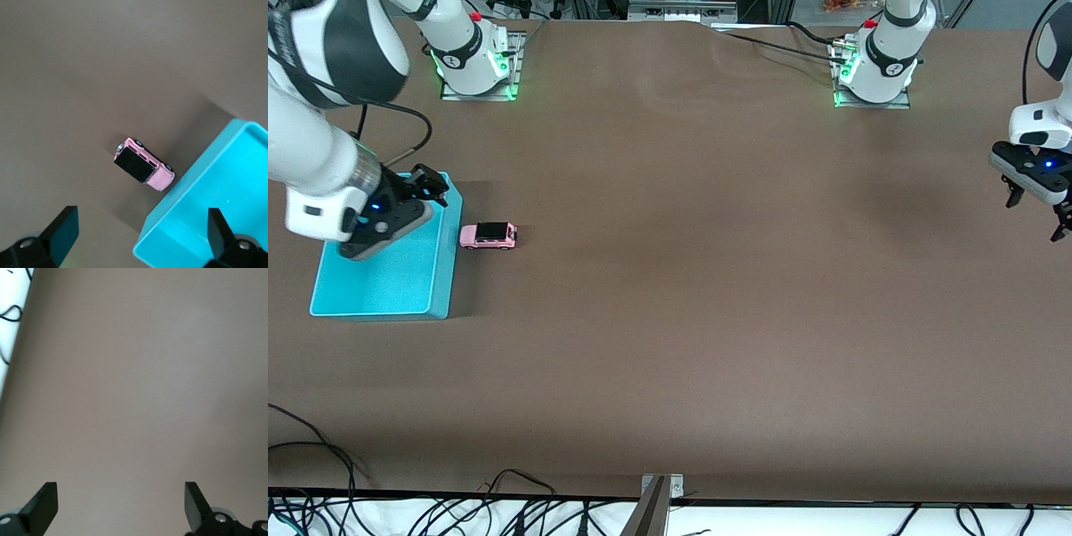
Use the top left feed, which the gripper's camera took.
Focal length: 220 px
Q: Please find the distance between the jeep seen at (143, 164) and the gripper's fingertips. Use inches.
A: 10.3in
